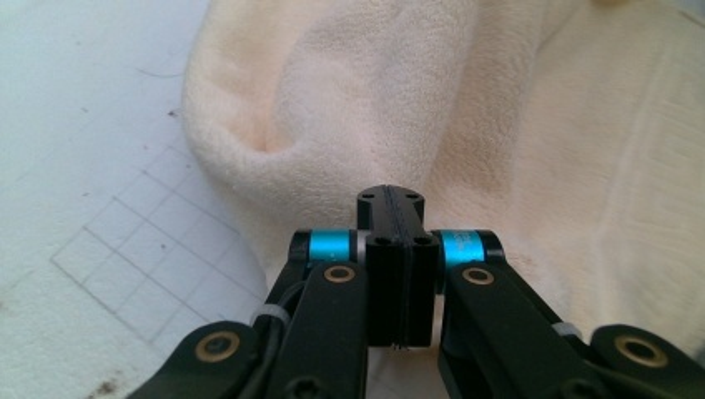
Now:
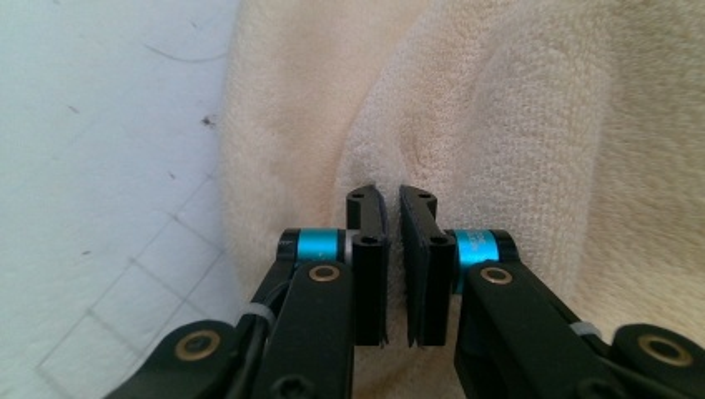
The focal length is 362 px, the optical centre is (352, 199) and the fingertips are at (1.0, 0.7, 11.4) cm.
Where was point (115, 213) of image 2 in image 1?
[106, 171]
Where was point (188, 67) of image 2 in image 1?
[163, 80]
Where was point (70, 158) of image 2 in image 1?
[80, 139]
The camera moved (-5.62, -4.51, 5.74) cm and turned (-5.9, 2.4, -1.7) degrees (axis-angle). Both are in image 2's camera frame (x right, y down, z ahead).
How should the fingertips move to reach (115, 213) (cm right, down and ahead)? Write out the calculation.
Same point in image 1: (106, 171)
Lens distortion: small
With the camera's turn undone = (106, 171) rotated by (5.9, -2.4, 1.7) degrees = (81, 124)
Disparity in y = 124 − 213 = -89 px
Pixels from centre = 124 − 199 = -75 px
Depth = (focal length × move down − pixels from centre × move ahead) ÷ disparity = (362 × (-4.51) − (-75) × 5.74) ÷ (-89) = (-1632.62 − (-430.5)) ÷ (-89) = -1202.12 ÷ (-89) = 13.5 cm
Right of the camera = (x − centre x) × depth ÷ focal length = (115 − 352) × 13.5 ÷ 362 = -8.8 cm
Down from the camera = (y − centre y) × depth ÷ focal length = (213 − 199) × 13.5 ÷ 362 = 0.5 cm
Offset = (right, down, depth) − fingertips = (-8.8, 0.5, 13.5) − (1.0, 0.7, 11.4) = (-9.8, -0.2, 2.1) cm
Would closing now pinch that exact spot? no
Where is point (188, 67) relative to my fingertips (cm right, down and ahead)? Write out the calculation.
Same point in image 1: (163, 80)
Lens distortion: small
With the camera's turn undone = (163, 80) rotated by (5.9, -2.4, 1.7) degrees = (139, 27)
Disparity in x = 139 − 188 = -49 px
Pixels from centre = 139 − 352 = -213 px
Depth = (focal length × move right − pixels from centre × move ahead) ÷ disparity = (362 × (-5.62) − (-213) × 5.74) ÷ (-49) = (-2034.44 − (-1222.62)) ÷ (-49) = -811.82 ÷ (-49) = 16.6 cm
Right of the camera = (x − centre x) × depth ÷ focal length = (188 − 352) × 16.6 ÷ 362 = -7.5 cm
Down from the camera = (y − centre y) × depth ÷ focal length = (67 − 199) × 16.6 ÷ 362 = -6.1 cm
Offset = (right, down, depth) − fingertips = (-7.5, -6.1, 16.6) − (1.0, 0.7, 11.4) = (-8.5, -6.8, 5.2) cm
Would closing now pinch that exact spot? no
